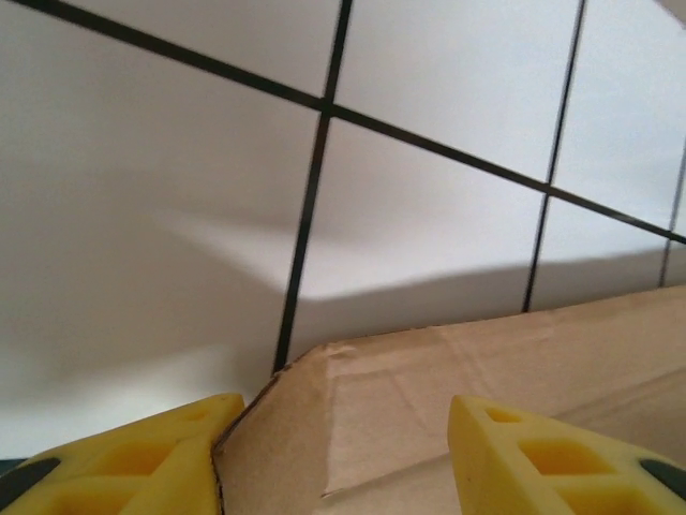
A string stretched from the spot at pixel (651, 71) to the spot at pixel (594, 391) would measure 15 cm.
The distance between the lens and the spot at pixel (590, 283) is 19 cm.
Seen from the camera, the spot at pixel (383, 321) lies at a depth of 14 cm.
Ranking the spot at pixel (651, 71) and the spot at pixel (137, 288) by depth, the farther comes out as the spot at pixel (651, 71).
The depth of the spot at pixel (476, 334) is 15 cm.
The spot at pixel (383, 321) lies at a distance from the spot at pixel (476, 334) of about 4 cm.
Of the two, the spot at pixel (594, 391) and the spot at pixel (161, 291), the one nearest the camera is the spot at pixel (161, 291).
